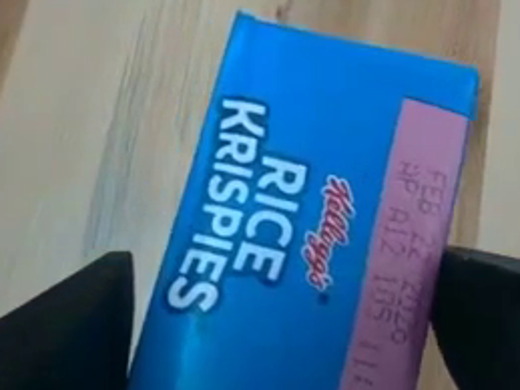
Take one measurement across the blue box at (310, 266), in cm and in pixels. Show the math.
True size ≈ 4.1 cm
Endpoints: (171, 234), (431, 294)
Size in pixels = √((431 - 171)² + (294 - 234)²) = 267 px
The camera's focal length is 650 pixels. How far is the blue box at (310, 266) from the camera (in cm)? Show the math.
Distance = focal length · true size / size in pixels = 650 · 4.1 / 267 = 10.0 cm
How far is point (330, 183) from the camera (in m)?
0.105
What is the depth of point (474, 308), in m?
0.088
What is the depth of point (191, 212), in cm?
10.4
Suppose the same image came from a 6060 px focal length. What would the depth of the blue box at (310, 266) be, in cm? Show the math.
Distance = focal length · true size / size in pixels = 6060 · 4.1 / 267 = 93.1 cm
